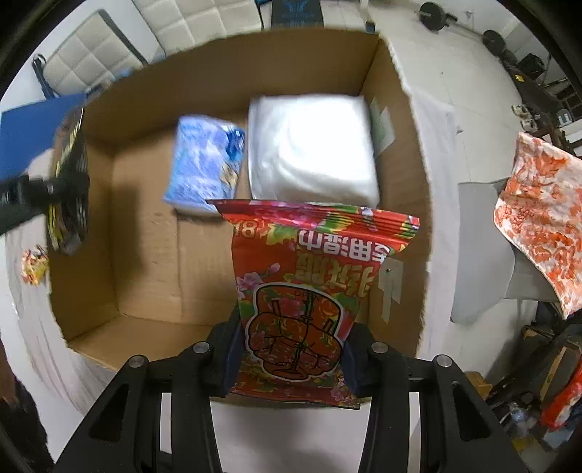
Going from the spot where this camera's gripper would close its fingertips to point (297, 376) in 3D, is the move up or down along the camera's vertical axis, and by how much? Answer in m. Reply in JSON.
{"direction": "down", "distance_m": 0.024}

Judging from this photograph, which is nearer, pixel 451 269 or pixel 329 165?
pixel 329 165

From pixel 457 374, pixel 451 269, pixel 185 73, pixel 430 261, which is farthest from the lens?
pixel 451 269

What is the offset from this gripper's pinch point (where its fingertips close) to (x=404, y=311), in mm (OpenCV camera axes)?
(75, 6, 1)

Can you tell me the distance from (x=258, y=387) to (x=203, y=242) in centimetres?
16.7

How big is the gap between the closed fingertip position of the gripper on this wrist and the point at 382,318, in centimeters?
8.8

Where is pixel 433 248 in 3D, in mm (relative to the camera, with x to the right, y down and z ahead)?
(78, 1, 105)

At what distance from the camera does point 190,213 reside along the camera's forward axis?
20.8 centimetres

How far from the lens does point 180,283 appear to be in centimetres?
22.7

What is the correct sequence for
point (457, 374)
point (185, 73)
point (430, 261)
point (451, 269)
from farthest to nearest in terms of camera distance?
point (451, 269) > point (185, 73) > point (430, 261) > point (457, 374)

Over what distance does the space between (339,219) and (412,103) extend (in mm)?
96

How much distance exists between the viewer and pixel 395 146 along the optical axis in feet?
0.427

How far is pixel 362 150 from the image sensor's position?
147 mm

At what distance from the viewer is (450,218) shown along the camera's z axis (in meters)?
0.206

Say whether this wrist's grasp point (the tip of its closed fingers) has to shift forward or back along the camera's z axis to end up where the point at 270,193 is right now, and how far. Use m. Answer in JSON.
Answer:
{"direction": "forward", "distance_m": 0.041}

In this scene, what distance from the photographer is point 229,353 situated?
0.075 metres

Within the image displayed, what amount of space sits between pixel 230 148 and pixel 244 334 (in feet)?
0.562

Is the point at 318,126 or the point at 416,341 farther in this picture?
the point at 318,126

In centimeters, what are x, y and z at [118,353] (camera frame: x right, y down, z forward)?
(-16.2, 10.1, 14.7)

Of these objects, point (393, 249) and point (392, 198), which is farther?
point (392, 198)

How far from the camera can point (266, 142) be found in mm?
157

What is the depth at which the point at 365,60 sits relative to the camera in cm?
12.7

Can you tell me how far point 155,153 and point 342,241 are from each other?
0.256m

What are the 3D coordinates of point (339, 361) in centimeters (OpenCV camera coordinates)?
(2.1, 4.9, 8.6)

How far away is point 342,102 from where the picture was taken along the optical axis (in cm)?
14.5

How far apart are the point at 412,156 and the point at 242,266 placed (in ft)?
0.374
